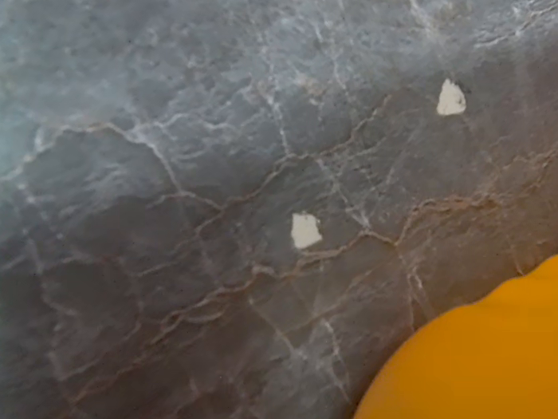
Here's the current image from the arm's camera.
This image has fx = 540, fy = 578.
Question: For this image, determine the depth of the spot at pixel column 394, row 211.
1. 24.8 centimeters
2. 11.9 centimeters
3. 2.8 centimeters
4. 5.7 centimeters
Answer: 2

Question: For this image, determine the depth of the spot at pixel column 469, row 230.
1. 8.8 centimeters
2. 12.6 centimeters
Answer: 2

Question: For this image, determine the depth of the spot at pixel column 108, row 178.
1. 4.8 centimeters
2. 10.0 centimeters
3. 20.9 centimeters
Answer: 2

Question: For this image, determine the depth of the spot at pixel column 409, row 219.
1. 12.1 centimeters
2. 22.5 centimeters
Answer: 1

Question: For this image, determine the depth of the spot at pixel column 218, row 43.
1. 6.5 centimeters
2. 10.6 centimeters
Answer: 2

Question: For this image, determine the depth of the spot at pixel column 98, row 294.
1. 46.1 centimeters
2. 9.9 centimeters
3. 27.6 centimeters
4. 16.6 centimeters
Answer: 2

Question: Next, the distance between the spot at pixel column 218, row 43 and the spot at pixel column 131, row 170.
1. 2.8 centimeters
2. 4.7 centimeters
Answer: 1

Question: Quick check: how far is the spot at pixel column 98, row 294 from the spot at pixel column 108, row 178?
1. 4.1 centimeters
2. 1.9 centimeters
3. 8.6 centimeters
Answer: 2

